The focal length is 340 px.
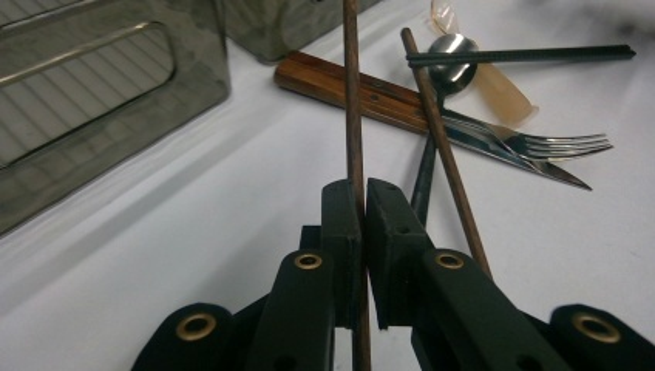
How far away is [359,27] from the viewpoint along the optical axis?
0.259m

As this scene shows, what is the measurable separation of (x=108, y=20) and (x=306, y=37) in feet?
0.440

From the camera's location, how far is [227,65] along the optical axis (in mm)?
185

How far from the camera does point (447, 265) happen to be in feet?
0.229

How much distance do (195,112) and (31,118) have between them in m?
0.076

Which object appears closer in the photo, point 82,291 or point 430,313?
point 430,313

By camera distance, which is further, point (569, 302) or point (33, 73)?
point (569, 302)

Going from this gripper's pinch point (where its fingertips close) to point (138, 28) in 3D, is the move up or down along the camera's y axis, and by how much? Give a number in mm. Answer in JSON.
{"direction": "up", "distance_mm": 68}

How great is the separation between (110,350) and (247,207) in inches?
3.08

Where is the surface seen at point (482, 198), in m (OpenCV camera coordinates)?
(0.089, 0.007, 0.191)

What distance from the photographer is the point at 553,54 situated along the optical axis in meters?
0.260

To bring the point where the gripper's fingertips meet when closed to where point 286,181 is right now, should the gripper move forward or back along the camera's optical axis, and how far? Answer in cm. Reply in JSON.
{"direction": "forward", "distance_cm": 6.4}

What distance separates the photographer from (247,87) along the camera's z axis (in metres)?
0.209

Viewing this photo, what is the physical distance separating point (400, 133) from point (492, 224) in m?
0.074

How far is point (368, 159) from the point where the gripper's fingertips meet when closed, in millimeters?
84

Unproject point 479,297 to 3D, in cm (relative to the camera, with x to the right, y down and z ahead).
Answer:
(2.7, 2.0, 6.0)

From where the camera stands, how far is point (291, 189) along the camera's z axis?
0.576 ft

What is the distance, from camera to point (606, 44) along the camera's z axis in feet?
1.000

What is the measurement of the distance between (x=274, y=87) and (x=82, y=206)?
122mm

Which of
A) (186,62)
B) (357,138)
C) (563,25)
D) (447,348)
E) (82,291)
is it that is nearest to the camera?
(447,348)

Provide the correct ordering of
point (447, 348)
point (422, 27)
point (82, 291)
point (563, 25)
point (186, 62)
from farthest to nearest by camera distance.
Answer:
point (563, 25), point (422, 27), point (186, 62), point (82, 291), point (447, 348)

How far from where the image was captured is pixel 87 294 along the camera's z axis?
5.33 inches

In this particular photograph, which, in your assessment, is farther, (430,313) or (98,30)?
(98,30)

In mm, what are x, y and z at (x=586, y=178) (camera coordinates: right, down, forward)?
(165, -5, 212)

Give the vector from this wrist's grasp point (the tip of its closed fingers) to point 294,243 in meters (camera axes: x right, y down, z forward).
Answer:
(-0.025, 0.020, 0.046)

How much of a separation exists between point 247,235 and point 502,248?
132 millimetres

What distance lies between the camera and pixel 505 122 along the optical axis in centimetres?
22.1
